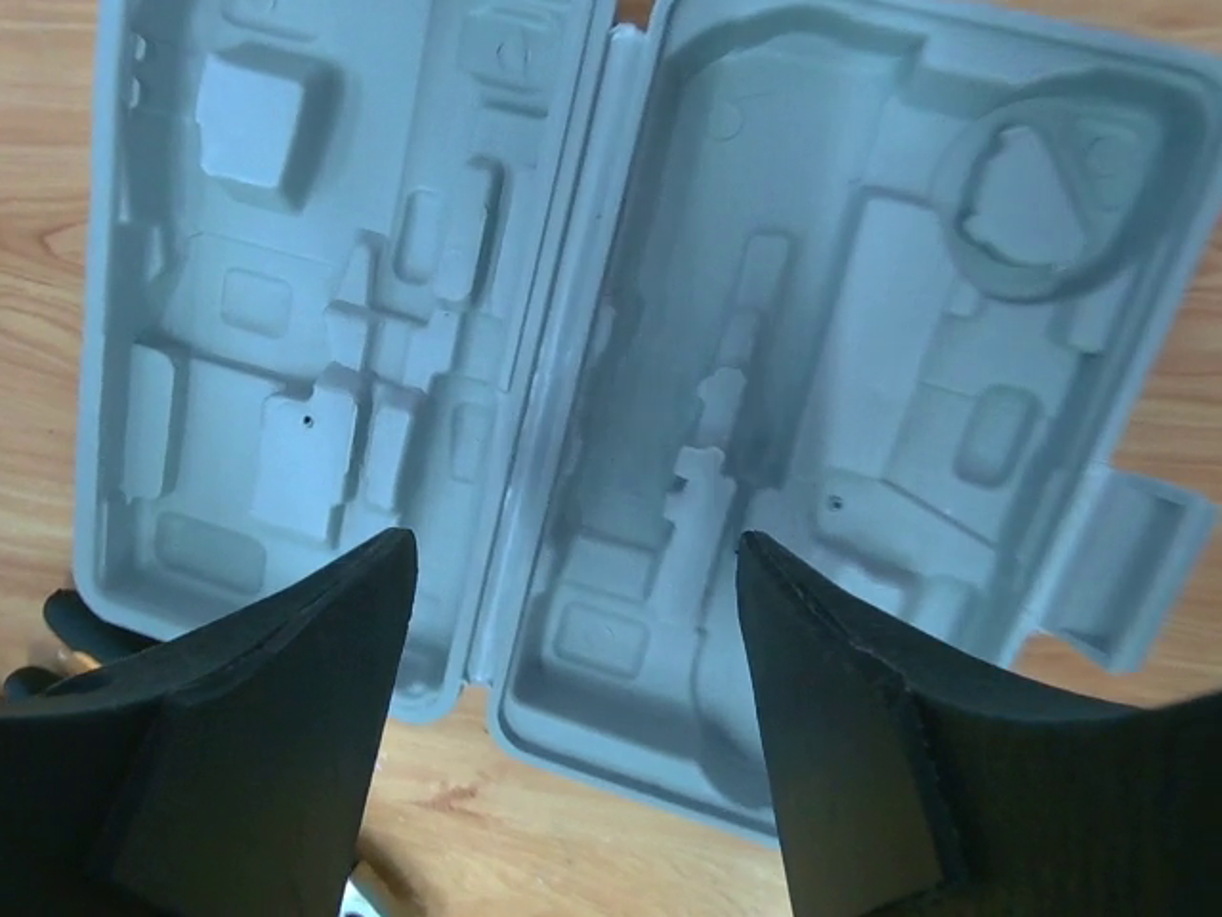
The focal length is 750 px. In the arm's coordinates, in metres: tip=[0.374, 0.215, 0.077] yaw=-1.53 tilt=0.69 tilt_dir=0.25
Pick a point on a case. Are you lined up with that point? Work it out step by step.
Case: at (863, 329)
Going straight down, the gripper lands at: (608, 496)
Error right in the image ~ 0.060 m
Error up in the image ~ 0.044 m
Image right, in the arm's axes = (cos(yaw), sin(yaw)) = (cos(-1.53), sin(-1.53)) = (0.041, -0.999)
Image up, in the arm's axes = (-sin(yaw), cos(yaw)) = (0.999, 0.041)
Move = error right * image right + error up * image up = 0.060 * (0.041, -0.999) + 0.044 * (0.999, 0.041) = (0.046, -0.058) m
New position = tip + move = (0.374, 0.215) + (0.046, -0.058) = (0.420, 0.157) m
Length of the move = sqrt(0.046**2 + (-0.058)**2) = 0.074 m
Lined up (within 0.02 m)? 0.074 >= 0.02, so no
